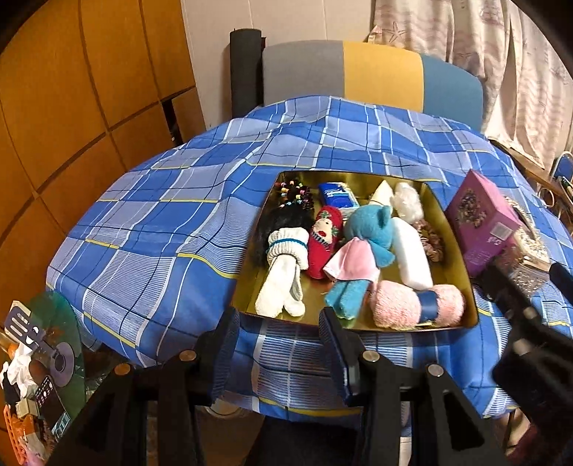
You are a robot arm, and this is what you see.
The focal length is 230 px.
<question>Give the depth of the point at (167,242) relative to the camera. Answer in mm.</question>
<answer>It's 354 mm away.</answer>
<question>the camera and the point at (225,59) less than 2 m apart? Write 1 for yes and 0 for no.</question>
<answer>1</answer>
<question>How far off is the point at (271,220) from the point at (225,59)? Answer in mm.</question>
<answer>Best guess: 1293 mm.</answer>
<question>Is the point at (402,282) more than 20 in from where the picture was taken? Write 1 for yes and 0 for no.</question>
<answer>0</answer>
